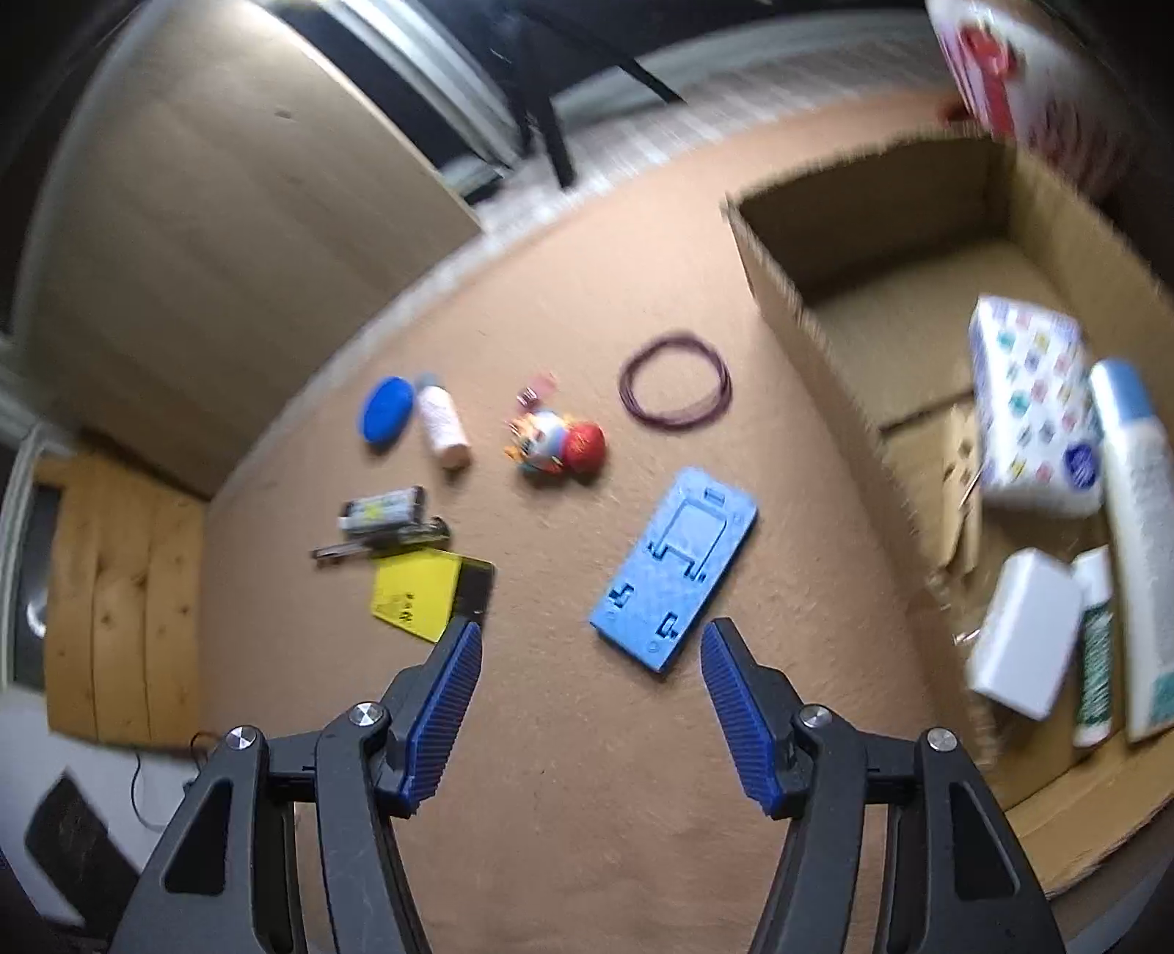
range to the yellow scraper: 24 cm
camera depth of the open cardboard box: 11 cm
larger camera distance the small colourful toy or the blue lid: the blue lid
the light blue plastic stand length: 8 cm
